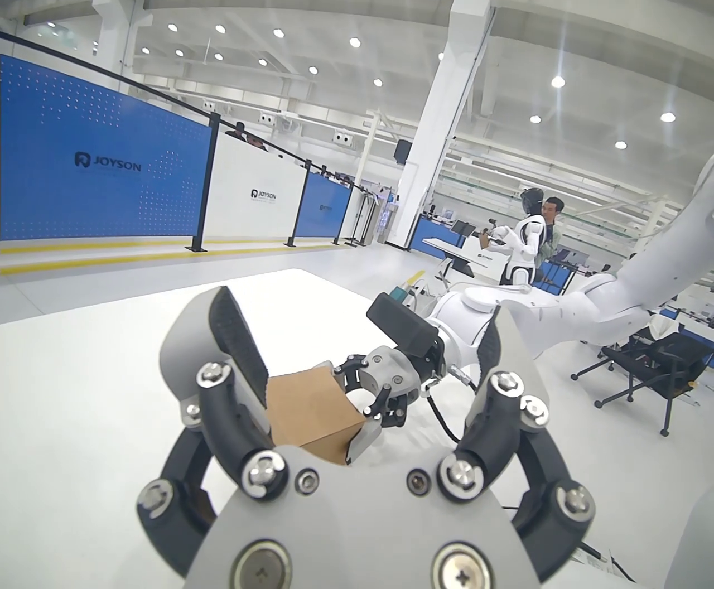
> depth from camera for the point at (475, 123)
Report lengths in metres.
~5.678 m.
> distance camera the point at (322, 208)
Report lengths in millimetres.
~4141 mm.
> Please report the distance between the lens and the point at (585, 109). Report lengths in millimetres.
~4610 mm.
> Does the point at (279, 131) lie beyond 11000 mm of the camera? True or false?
False.
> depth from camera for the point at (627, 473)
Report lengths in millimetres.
~1437 mm.
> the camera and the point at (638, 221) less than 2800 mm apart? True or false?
False.
